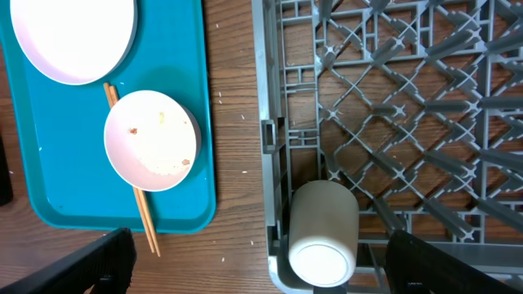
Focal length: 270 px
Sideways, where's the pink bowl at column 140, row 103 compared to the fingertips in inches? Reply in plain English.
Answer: 5.8 inches left to line up with the pink bowl at column 140, row 103.
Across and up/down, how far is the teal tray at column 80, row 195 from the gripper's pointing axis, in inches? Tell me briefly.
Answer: Move 10.8 inches left and 6.5 inches down.
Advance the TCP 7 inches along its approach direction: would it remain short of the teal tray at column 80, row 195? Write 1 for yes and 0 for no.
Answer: 1
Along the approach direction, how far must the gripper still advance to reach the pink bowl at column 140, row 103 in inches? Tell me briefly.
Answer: 9.6 inches from the fingertips.
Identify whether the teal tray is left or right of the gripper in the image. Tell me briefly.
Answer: That's left.
